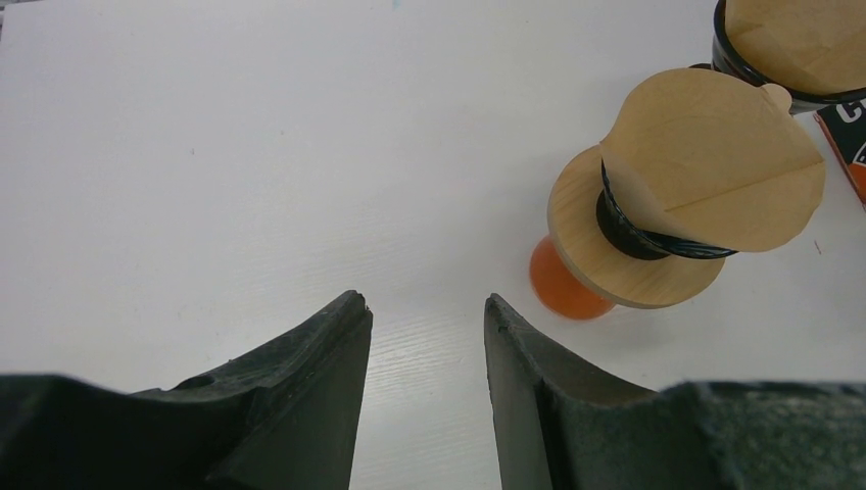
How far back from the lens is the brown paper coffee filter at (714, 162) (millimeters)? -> 217 mm
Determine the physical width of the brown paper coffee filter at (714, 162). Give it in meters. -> 0.109 m
